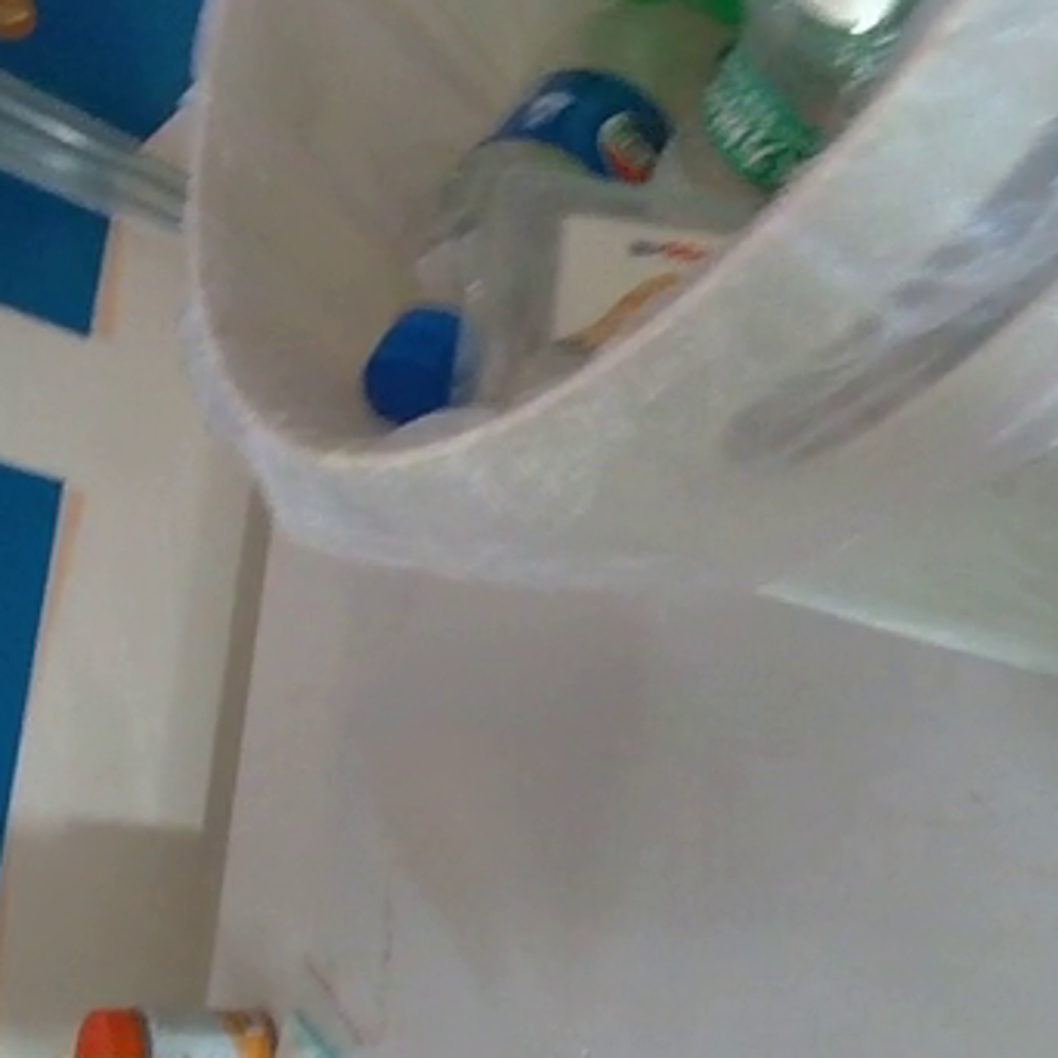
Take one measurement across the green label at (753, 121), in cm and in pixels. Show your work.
True size: about 1.8 cm
Endpoints: (719, 153), (780, 96)
Size in the image = sqrt((780 - 719)^2 + (153 - 96)^2) = 83 px
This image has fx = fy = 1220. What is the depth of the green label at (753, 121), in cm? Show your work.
Distance from the camera = focal length * true size / size in the image = 1220 * 1.8 / 83 = 26.5 cm
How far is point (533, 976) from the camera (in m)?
0.587
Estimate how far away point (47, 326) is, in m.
0.857
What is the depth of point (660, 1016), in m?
0.524
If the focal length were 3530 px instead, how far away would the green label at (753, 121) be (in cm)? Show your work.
Distance from the camera = focal length * true size / size in the image = 3530 * 1.8 / 83 = 76.6 cm
